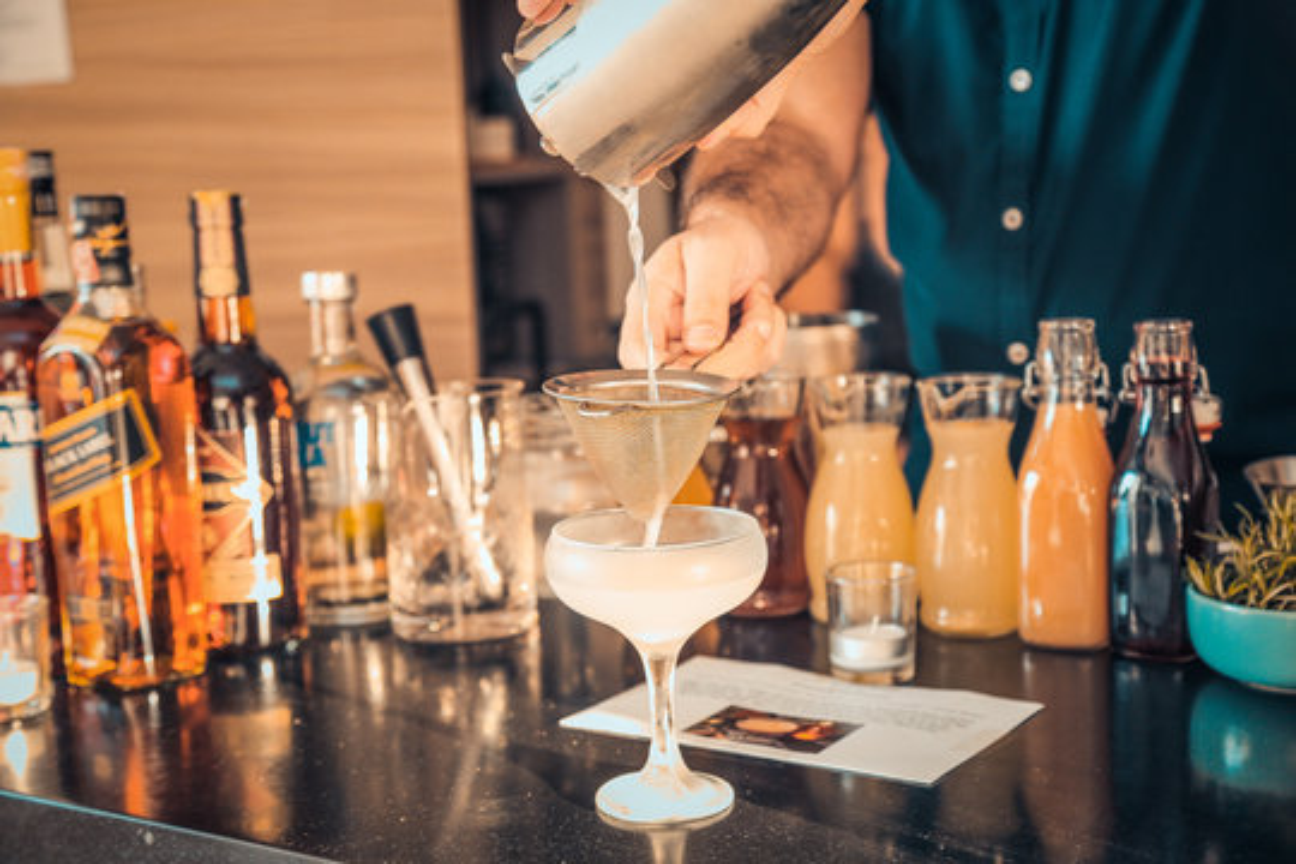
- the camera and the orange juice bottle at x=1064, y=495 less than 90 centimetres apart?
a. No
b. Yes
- a.
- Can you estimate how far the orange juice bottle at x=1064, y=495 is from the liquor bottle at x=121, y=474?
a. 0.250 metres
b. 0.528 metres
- b.
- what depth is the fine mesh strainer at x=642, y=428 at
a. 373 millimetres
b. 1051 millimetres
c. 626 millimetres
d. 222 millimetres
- b.
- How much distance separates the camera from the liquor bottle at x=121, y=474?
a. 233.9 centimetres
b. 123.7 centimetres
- b.
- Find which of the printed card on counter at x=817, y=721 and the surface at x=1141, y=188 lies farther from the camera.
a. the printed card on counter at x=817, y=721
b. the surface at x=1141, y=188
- b.
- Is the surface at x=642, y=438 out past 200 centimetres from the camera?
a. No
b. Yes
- a.
